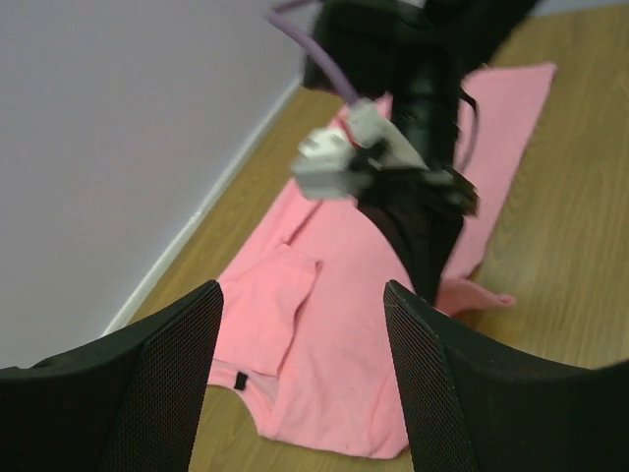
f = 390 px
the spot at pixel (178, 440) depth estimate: 10 centimeters
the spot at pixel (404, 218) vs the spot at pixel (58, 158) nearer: the spot at pixel (404, 218)
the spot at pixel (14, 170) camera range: 53 centimeters
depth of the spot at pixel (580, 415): 4 centimeters
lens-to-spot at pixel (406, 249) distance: 30 centimeters
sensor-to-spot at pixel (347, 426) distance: 39 centimeters
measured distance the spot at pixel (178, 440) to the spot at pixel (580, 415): 10 centimeters
